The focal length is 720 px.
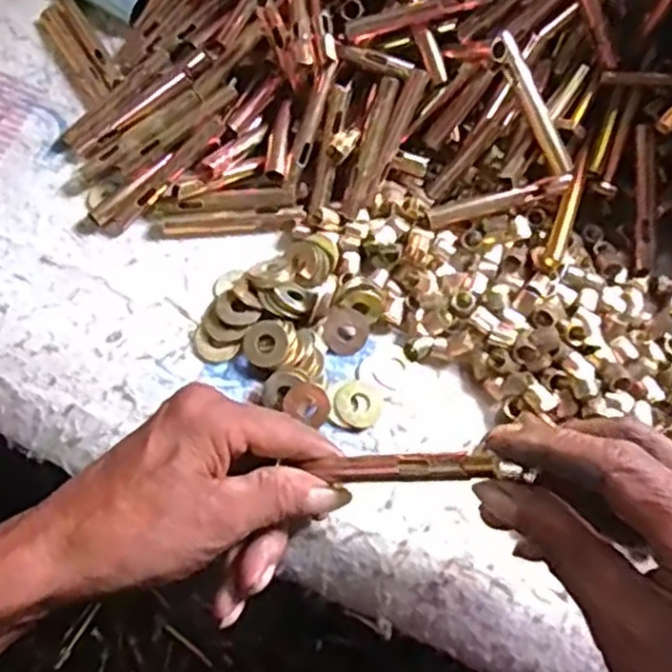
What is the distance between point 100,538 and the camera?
0.282 m

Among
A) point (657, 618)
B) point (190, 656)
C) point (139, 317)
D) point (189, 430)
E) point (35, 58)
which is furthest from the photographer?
point (190, 656)

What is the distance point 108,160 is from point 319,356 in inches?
6.71

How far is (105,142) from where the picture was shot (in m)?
0.414

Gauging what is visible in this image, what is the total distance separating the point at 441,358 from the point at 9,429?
0.234 metres

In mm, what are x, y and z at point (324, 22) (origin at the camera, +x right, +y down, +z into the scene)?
(-7, -182, 399)

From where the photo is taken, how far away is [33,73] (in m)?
0.433

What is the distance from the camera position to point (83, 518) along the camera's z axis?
283 millimetres

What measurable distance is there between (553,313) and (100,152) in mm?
273

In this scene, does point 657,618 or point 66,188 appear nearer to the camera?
point 657,618

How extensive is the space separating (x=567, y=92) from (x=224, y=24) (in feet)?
0.685

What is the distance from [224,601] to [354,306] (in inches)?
6.38

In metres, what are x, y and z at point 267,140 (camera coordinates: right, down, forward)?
(-0.041, -0.118, 0.420)

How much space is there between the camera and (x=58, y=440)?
14.54 inches

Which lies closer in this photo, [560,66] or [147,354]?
[147,354]

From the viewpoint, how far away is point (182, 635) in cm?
69.0

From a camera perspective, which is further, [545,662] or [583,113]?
[583,113]

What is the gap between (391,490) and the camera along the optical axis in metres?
0.377

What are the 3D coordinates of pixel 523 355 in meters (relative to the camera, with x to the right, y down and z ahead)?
(0.098, 0.008, 0.402)

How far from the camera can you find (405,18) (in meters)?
0.401

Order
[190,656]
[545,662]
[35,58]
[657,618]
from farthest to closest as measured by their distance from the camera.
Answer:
[190,656], [35,58], [545,662], [657,618]

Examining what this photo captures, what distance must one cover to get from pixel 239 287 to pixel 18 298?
12.3 centimetres

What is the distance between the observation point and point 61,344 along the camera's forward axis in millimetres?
378
